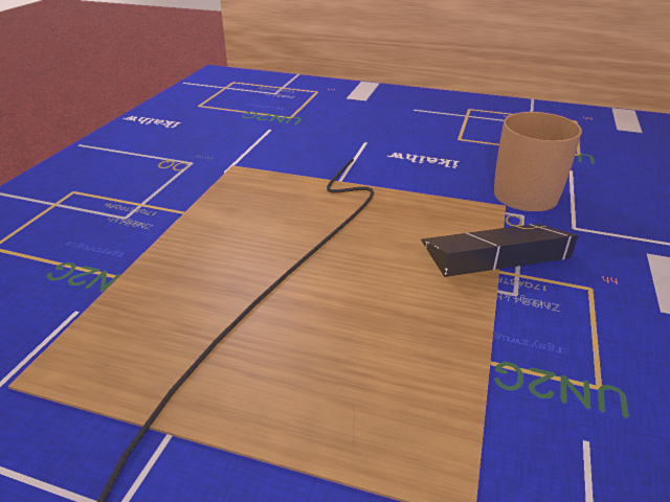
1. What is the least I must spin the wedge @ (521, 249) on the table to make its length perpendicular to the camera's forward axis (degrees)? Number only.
13
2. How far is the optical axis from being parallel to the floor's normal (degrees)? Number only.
54
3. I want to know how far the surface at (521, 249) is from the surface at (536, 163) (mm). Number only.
87
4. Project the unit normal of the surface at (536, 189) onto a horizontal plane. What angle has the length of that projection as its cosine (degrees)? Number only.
4
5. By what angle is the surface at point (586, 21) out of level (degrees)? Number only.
90
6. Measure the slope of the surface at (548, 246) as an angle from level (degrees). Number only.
90
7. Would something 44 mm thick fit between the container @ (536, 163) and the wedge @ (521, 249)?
Nope
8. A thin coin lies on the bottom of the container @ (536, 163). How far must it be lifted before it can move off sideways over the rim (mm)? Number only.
62
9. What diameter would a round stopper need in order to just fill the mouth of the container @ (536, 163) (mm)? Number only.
57
